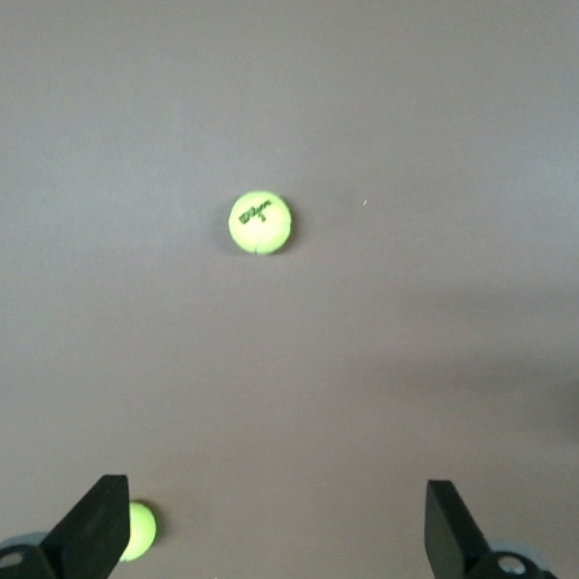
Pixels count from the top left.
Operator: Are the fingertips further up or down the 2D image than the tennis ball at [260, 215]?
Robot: Down.
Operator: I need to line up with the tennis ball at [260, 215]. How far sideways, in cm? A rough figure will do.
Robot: Left by 4 cm.
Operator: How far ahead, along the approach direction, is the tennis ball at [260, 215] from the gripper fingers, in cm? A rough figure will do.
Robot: 39 cm.
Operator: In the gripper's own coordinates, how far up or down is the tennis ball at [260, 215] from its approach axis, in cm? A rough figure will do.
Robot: Up by 14 cm.
